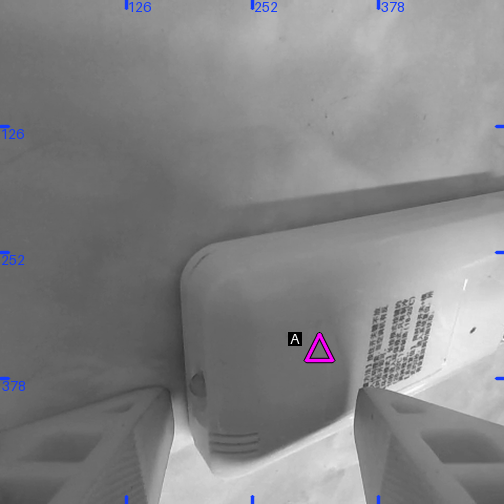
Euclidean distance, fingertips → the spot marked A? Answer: 22 mm
